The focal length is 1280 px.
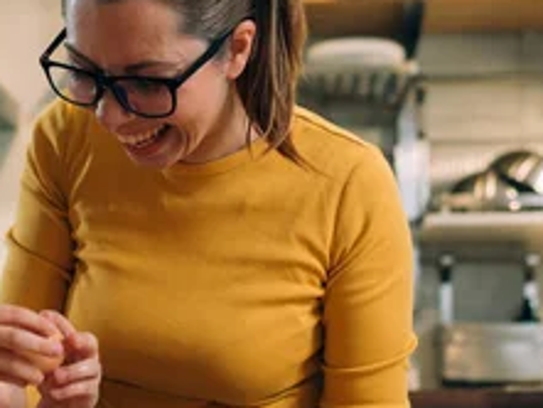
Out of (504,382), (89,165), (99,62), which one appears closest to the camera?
(99,62)

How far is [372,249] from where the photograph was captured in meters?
1.45

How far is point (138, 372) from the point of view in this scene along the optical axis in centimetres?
143

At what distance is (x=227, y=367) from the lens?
1407 millimetres

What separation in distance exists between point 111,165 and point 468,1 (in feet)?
5.97

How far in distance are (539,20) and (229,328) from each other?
7.04 feet

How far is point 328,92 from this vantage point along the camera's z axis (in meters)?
3.30

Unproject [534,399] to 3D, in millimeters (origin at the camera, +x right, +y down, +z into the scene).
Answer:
(535, 402, 2667)

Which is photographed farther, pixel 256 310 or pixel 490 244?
pixel 490 244

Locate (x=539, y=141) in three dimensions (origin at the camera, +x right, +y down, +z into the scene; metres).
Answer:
(0.68, -0.16, 3.39)

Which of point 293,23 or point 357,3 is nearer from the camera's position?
point 293,23

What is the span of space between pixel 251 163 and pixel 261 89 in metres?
0.08

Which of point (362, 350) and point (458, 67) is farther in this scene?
point (458, 67)

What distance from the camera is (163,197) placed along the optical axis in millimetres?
1480

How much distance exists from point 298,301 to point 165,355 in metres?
0.16

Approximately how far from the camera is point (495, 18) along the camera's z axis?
3306mm

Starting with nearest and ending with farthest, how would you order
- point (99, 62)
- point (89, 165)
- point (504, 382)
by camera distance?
point (99, 62) < point (89, 165) < point (504, 382)

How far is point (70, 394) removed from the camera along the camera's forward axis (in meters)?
1.19

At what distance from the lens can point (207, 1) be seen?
1.34 meters

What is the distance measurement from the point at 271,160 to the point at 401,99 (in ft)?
6.10

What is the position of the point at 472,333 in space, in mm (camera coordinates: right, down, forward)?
(473, 306, 3068)

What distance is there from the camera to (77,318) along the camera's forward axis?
1468 mm

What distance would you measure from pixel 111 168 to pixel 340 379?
36cm
